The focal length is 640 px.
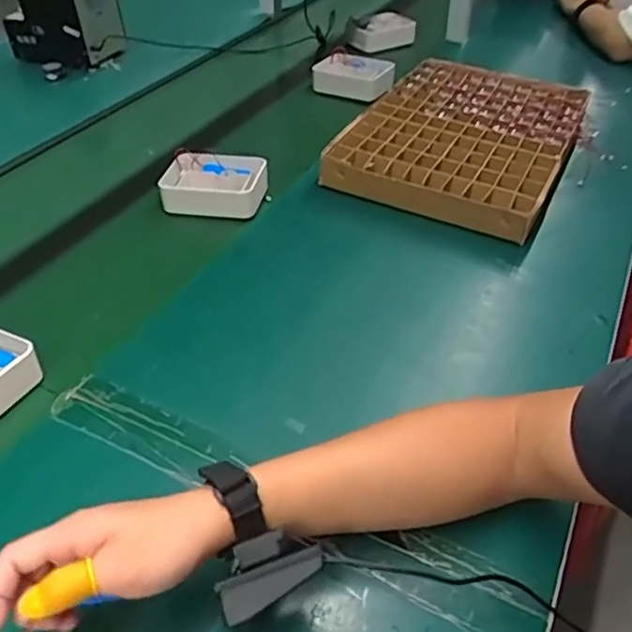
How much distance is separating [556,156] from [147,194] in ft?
1.825

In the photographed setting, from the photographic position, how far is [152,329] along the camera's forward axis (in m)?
0.687

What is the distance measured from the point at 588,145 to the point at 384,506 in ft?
2.251

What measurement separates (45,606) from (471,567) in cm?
29.6

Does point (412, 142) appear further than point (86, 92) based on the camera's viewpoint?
No

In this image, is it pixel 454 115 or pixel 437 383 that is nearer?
pixel 437 383

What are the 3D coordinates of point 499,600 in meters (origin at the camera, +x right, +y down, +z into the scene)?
(0.133, 0.206, 0.462)

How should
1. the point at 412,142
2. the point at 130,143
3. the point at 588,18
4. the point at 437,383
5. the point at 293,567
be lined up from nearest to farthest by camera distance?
the point at 293,567 < the point at 437,383 < the point at 412,142 < the point at 588,18 < the point at 130,143

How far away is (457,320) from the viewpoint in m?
0.689

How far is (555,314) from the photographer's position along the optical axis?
69.2 centimetres

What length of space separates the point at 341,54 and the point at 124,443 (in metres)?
0.875

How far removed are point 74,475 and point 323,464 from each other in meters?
0.215

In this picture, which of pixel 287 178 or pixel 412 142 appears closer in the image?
pixel 412 142

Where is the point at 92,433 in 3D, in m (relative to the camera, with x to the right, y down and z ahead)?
(-0.193, 0.102, 0.551)

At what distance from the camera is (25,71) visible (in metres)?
1.152

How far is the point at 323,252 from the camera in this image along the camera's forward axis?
2.439 ft

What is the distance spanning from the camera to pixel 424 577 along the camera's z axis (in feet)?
1.541

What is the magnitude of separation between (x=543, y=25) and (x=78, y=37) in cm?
100.3

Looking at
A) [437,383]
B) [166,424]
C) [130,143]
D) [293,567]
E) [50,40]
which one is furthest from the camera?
[130,143]

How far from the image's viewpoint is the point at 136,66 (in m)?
1.191

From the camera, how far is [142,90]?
1213mm

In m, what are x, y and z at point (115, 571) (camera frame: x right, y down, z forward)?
(-0.114, 0.146, 0.364)

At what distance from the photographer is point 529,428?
0.423 metres
